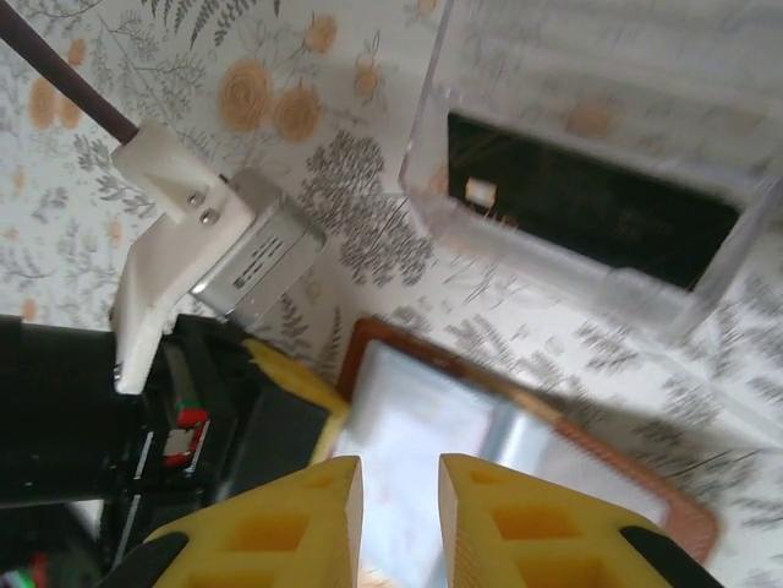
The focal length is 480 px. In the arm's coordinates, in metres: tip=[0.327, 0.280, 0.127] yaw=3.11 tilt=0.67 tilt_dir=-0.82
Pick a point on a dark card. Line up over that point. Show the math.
Dark card: pixel (620, 217)
Going straight down, the gripper lands at: (533, 384)
Offset right in the image ≈ 0.036 m
Offset up in the image ≈ 0.058 m
Image right, in the arm's axes = (cos(yaw), sin(yaw)) = (cos(3.11), sin(3.11)) = (-1.000, 0.032)
Image up, in the arm's axes = (-sin(yaw), cos(yaw)) = (-0.032, -1.000)
Move = offset right × image right + offset up × image up = 0.036 × (-1.000, 0.032) + 0.058 × (-0.032, -1.000) = (-0.038, -0.057) m
Goal = tip + move = (0.327, 0.280) + (-0.038, -0.057) = (0.289, 0.223) m
Length of the move = √((-0.038)² + (-0.057)²) = 0.069 m
Already lined up (within 0.02 m)? 0.069 ≥ 0.02, so no
